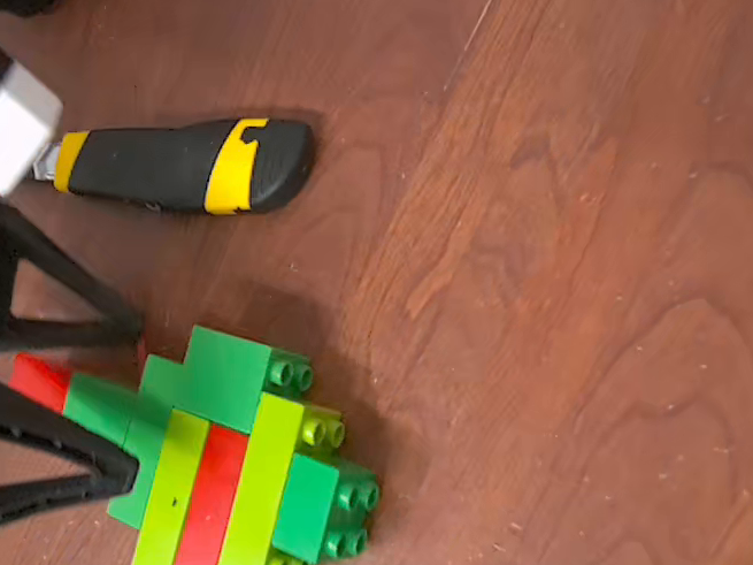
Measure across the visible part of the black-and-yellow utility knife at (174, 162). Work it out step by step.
Real span ≈ 3.6 cm
Opposite edges: (172, 126), (177, 210)
Span in pixels = √((177 - 172)² + (210 - 126)²) = 84 px
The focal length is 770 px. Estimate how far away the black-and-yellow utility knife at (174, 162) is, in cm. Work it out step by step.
Depth = focal length · real span / span in pixels = 770 · 3.6 / 84 = 33.0 cm
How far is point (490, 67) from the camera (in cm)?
29.3
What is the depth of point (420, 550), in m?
0.278
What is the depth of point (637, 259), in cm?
25.6
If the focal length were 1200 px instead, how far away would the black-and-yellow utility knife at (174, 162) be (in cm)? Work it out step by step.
Depth = focal length · real span / span in pixels = 1200 · 3.6 / 84 = 51.4 cm
